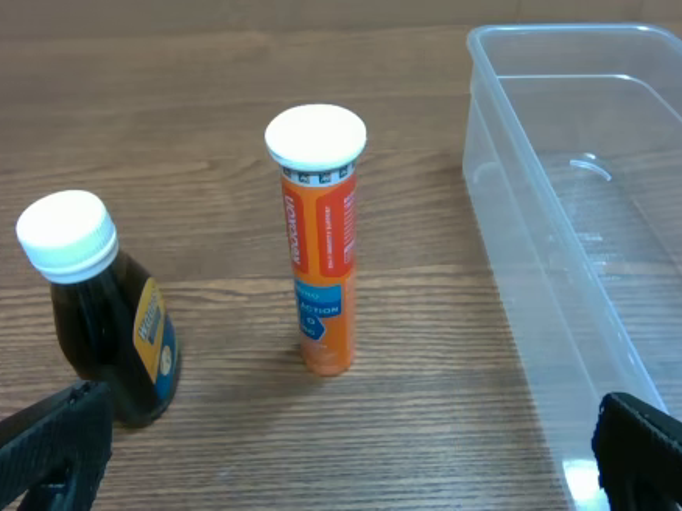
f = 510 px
So which is further, the container @ (664, 313) or the dark bottle @ (117, 334)? Tell me briefly.
Looks like the container.
I want to know how far the dark bottle @ (117, 334) is from the container @ (664, 313). [inches] Roughly is fine. Tell me briefly.
11 in or so.
3 in: is the dark bottle @ (117, 334) wider than that?
No
